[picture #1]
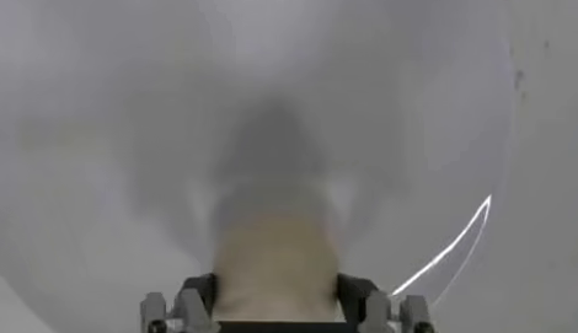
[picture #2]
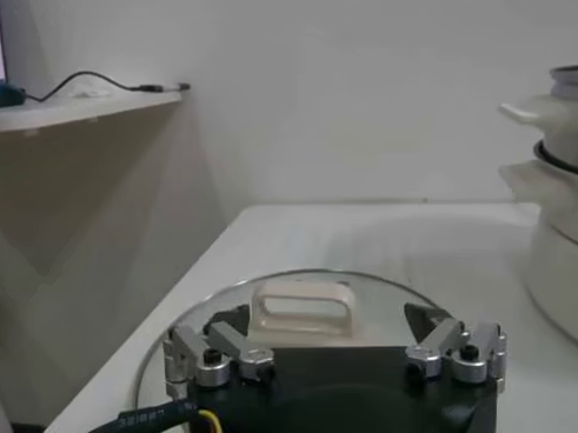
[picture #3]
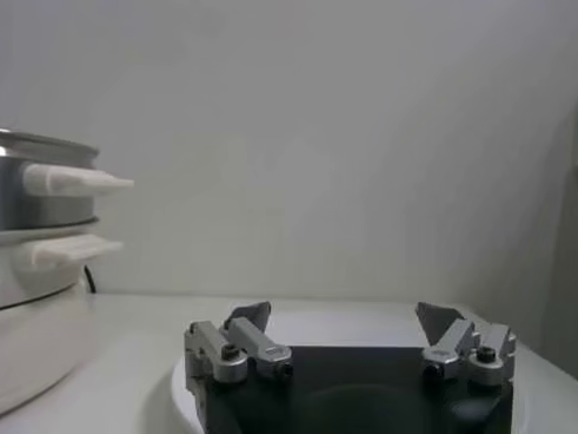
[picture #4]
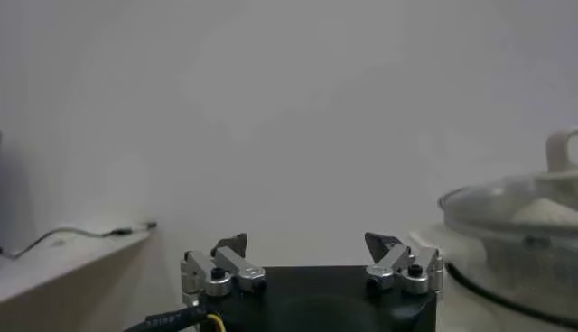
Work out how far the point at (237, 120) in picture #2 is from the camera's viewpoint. 26.6 in.
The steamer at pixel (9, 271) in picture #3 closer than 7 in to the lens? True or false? False.
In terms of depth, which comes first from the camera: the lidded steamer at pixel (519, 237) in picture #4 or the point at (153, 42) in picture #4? The lidded steamer at pixel (519, 237) in picture #4.
